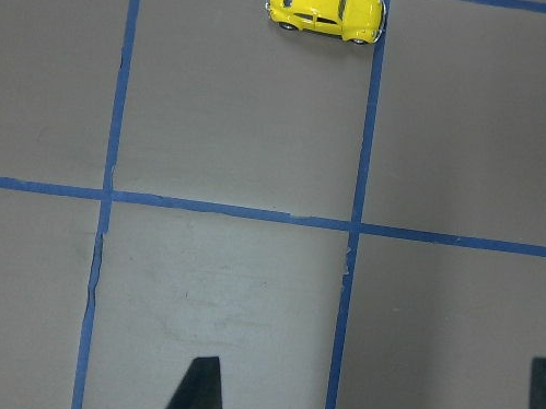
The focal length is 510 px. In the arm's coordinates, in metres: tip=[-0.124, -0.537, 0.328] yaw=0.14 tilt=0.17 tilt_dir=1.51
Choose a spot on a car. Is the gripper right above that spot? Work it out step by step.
Car: at (301, 2)
Where the gripper would land: (336, 266)
Error right in the image ≈ -0.029 m
Error up in the image ≈ 0.241 m
Image right, in the arm's axes = (cos(yaw), sin(yaw)) = (cos(0.14), sin(0.14)) = (0.990, 0.140)
Image up, in the arm's axes = (-sin(yaw), cos(yaw)) = (-0.140, 0.990)
Move = error right · image right + error up · image up = -0.029 · (0.990, 0.140) + 0.241 · (-0.140, 0.990) = (-0.062, 0.235) m
New position = tip + move = (-0.124, -0.537) + (-0.062, 0.235) = (-0.186, -0.302) m
Distance to move = √((-0.062)² + 0.235²) = 0.243 m
Lined up (within 0.02 m)? 0.243 ≥ 0.02, so no
